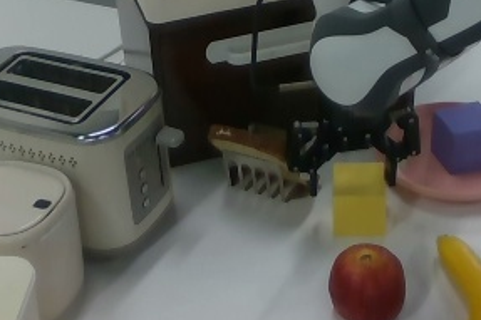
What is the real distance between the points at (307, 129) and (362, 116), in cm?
7.2
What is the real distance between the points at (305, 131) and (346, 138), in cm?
4.4
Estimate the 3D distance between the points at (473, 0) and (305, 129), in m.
0.369
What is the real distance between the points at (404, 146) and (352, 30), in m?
0.315
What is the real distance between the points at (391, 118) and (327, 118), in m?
0.078
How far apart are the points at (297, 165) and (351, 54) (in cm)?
28.3
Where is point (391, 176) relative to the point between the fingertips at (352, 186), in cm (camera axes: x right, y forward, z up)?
4.2, -1.4, 1.3
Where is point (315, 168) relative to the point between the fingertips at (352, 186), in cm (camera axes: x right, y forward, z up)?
-4.8, -3.9, 2.4
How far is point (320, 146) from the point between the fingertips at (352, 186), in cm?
7.5
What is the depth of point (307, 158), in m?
1.153
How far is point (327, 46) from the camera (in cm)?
89.6
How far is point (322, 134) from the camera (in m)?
1.117
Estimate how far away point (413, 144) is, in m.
1.138
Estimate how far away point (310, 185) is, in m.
1.166
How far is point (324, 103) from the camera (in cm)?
108.9
